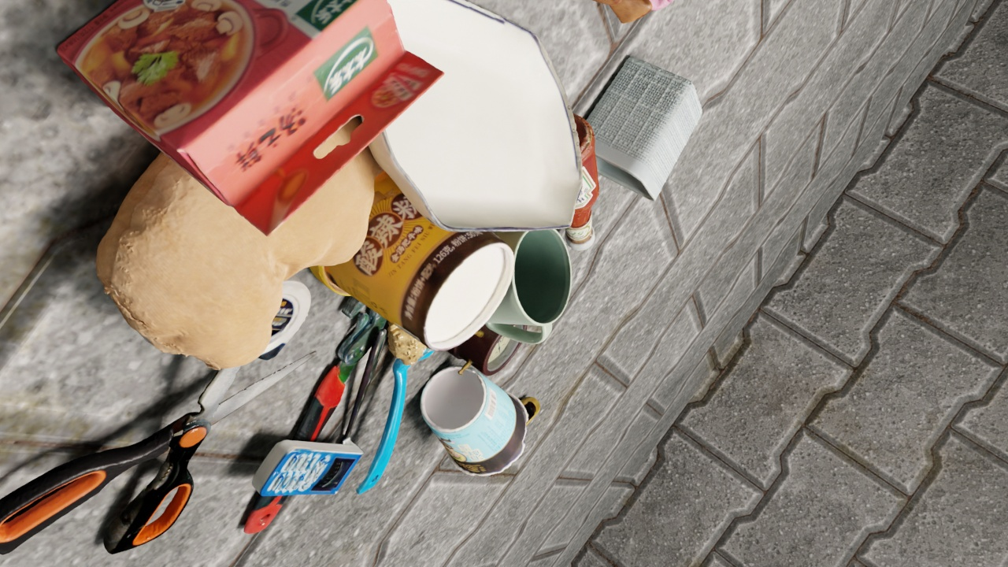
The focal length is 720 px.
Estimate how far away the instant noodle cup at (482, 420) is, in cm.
83.0
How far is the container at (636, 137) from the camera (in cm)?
75.3
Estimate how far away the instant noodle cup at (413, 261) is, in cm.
53.5
